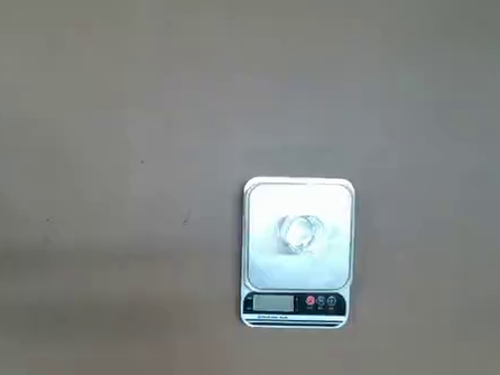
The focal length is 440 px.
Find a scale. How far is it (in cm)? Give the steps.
Location: (297, 224)
Edges: (295, 326), (300, 178)
Size in pixels = sqrt((300 - 295)**2 + (326 - 178)**2) = 148 px
Physical size ~ 20.1 cm
Depth = focal length * physical size / size in pixels = 440 * 20.1 / 148 = 59.8 cm
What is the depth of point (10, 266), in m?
0.60
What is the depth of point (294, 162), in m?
0.59
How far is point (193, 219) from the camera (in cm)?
59.8
